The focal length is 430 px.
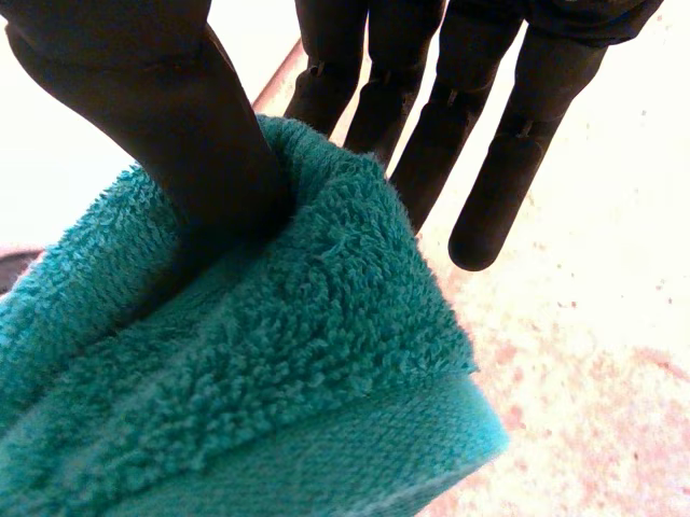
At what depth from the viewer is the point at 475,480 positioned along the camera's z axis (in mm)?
592

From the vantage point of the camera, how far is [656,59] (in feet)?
2.134

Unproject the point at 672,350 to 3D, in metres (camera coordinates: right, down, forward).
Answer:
(0.429, 0.124, 0.545)

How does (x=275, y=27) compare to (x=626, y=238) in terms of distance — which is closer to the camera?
(x=626, y=238)

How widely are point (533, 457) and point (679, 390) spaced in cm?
20.1

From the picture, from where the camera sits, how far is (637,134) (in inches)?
24.89

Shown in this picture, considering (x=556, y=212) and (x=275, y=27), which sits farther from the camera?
(x=275, y=27)

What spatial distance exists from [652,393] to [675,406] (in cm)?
2.6

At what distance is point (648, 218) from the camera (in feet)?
1.961

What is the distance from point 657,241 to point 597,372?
0.200m

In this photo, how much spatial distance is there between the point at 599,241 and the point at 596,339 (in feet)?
0.469

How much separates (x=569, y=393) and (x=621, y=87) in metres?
0.478

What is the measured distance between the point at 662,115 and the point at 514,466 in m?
0.554

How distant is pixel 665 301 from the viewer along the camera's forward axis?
0.563m

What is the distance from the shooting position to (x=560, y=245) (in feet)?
2.095

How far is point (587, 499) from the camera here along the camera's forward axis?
0.540 metres

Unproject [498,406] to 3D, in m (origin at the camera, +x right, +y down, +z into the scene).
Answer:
(0.227, 0.219, 0.611)

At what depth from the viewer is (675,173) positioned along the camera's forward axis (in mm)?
597

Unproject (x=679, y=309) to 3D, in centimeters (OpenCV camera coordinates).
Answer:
(44.6, 7.2, 55.3)

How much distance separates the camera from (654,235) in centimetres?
58.8
